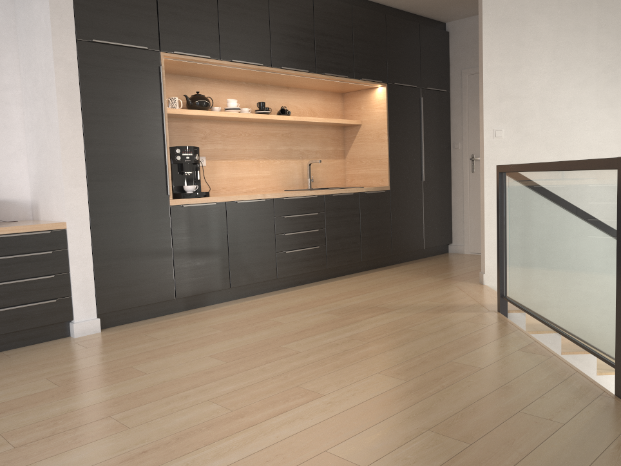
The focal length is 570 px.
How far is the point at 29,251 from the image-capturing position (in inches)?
137

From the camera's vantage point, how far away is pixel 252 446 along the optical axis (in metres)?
2.09

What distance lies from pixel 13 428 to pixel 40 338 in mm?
1355

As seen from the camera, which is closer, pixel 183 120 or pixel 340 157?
pixel 183 120

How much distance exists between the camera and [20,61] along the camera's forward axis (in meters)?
3.91

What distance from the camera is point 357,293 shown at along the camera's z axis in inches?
186

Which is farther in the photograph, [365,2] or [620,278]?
[365,2]

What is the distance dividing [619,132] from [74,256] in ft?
14.2

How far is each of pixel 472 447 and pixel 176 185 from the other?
9.92 ft

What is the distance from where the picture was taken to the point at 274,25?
477 centimetres

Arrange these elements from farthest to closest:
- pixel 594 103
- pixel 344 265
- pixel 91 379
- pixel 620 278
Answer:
pixel 344 265 > pixel 594 103 > pixel 91 379 > pixel 620 278

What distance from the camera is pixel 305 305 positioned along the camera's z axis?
437 cm

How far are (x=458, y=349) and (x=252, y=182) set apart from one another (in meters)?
2.90

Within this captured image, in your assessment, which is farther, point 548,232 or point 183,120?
point 183,120

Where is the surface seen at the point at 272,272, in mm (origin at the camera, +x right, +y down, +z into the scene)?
(-322, 341, 4873)

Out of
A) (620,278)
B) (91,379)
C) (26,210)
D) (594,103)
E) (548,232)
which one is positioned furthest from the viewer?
(594,103)

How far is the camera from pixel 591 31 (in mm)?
4676

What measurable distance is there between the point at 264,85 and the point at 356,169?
4.64 ft

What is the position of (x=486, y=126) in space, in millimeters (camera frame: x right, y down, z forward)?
(1462, -882, 4753)

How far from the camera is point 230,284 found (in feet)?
15.0

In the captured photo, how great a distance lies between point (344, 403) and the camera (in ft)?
8.03

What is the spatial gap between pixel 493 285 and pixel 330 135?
2.39 metres

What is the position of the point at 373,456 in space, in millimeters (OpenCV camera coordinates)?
(220, 773, 1982)
